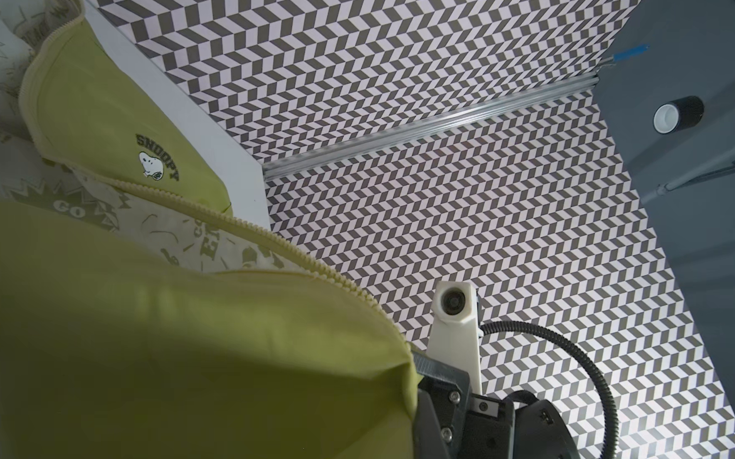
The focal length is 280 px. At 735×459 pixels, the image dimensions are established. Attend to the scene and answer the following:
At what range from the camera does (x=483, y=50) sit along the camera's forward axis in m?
0.605

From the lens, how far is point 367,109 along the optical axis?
0.711 metres

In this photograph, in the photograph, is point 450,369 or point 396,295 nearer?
point 450,369

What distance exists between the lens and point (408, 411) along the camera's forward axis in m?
0.082

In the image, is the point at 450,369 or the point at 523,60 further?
the point at 523,60

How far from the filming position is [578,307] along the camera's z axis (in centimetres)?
62.0

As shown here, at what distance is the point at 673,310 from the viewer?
1.910ft

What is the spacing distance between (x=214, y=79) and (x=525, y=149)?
2.402 feet

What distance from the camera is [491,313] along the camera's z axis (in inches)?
25.71

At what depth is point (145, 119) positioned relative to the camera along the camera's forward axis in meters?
0.361

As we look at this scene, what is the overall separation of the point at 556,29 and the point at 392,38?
1.195ft

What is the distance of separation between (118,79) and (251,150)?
41.9 centimetres

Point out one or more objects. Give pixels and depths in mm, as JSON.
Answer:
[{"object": "logo", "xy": [156, 166], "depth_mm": 343}]

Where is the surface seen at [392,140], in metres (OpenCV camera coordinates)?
(0.078, -0.231, 0.790)

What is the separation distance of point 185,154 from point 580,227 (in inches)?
32.61

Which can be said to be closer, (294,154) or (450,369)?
(450,369)

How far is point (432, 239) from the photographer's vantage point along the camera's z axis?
0.720 metres

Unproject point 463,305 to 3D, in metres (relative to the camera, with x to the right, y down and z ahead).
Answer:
(0.078, 0.058, 0.216)
